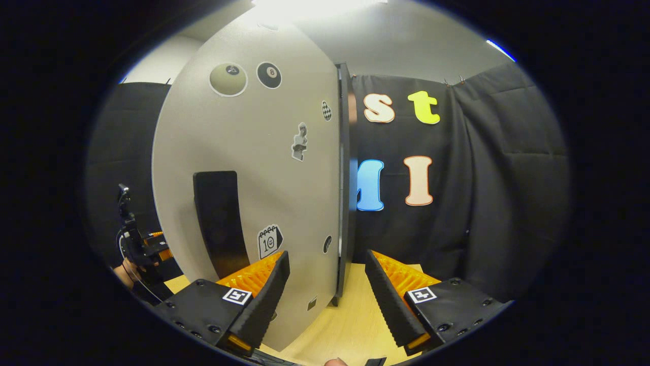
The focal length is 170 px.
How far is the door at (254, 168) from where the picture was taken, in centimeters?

15.2 centimeters from the camera.

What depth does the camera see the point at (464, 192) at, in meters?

Roughly 0.603 meters from the viewpoint.

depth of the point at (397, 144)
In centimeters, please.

Roughly 74.7 centimeters.

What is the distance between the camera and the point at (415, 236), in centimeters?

71.7 centimeters.

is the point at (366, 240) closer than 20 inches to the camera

No.

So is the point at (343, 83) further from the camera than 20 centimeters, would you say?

Yes.

